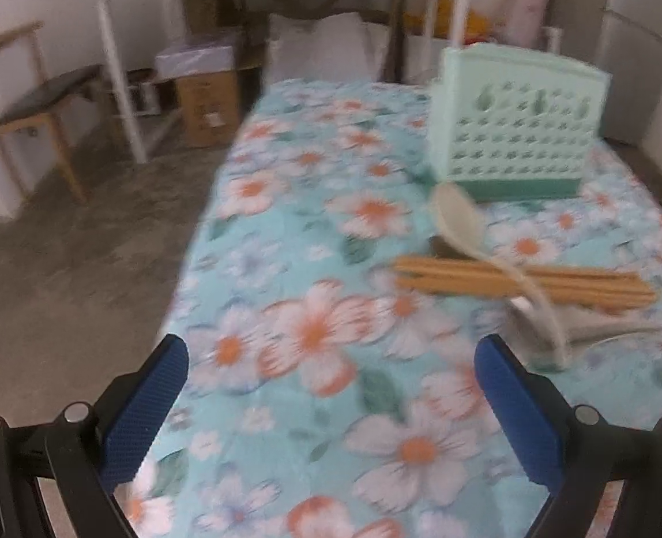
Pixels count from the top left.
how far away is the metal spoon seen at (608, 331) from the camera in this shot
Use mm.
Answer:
211 mm
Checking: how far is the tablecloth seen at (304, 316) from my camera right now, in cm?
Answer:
22.3 cm
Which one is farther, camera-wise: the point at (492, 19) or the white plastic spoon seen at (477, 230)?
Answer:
the point at (492, 19)
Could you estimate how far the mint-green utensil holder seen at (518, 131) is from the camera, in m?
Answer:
0.271 m
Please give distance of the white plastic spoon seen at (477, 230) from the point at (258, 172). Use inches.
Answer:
8.1 in
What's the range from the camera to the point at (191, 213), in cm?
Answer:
101.2 cm
